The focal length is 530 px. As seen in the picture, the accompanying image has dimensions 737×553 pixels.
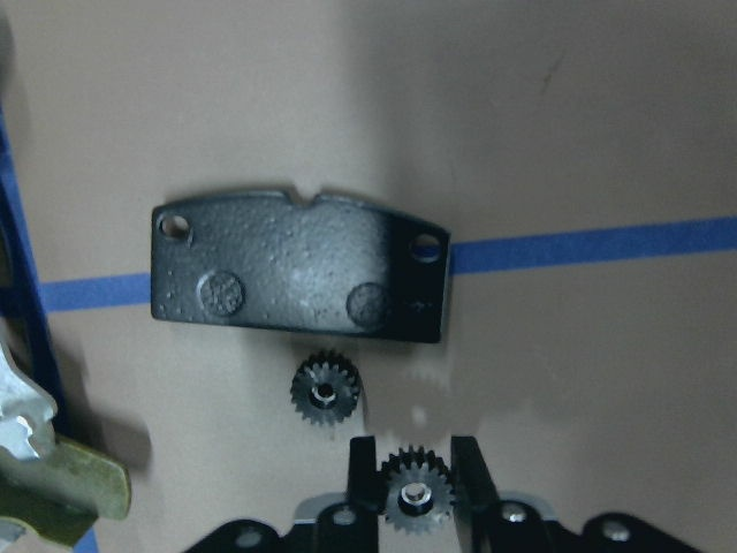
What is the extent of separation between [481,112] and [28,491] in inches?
7.35

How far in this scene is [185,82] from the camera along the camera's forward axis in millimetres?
157

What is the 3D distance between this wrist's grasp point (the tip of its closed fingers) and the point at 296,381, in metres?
0.04

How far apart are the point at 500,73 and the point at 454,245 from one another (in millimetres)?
51

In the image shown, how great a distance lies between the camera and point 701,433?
170 mm

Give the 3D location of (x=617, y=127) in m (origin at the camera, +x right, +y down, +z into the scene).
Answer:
(0.071, -0.043, 0.155)

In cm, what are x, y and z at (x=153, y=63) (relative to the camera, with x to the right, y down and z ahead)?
(-6.5, -6.2, 15.7)

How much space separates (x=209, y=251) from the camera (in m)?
0.16

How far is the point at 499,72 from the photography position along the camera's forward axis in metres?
0.15

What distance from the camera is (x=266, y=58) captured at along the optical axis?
0.15 m

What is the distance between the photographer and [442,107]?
0.16 metres

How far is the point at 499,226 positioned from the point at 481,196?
1.1 centimetres

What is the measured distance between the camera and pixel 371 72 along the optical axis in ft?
0.51

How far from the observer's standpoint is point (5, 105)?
0.16 meters

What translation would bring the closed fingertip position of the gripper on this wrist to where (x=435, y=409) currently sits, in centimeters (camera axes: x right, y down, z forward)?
(0.8, -1.5, 1.2)

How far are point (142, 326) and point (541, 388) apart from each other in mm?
130

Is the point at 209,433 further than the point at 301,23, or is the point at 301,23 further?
the point at 209,433

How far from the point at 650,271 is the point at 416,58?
0.311 ft

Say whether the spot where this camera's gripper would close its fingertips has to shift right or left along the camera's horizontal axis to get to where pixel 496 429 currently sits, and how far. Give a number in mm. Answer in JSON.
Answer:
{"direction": "right", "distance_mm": 28}

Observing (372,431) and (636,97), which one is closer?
(636,97)

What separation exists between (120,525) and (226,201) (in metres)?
0.12

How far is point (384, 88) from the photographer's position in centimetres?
15.5

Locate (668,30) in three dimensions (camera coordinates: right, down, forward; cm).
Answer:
(8.3, -6.9, 14.9)

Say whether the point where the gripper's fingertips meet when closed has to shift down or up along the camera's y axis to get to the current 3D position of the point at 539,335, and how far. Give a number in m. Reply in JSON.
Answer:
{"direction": "up", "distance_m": 0.040}
